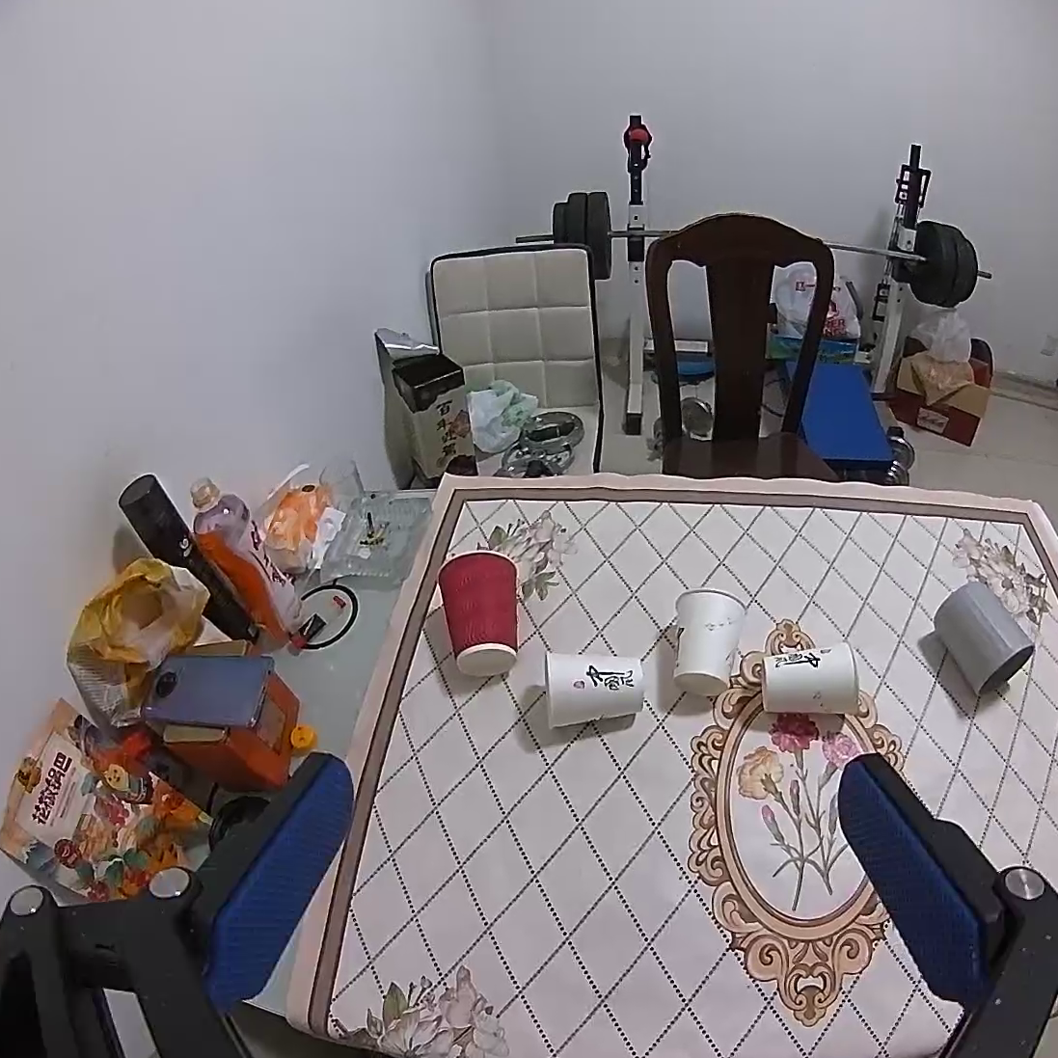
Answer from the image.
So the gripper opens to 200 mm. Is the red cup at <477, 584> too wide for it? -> No
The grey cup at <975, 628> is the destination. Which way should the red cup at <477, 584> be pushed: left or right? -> right
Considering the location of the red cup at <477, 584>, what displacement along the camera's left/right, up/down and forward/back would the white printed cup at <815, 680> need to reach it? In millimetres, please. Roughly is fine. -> left 323 / up 88 / forward 80
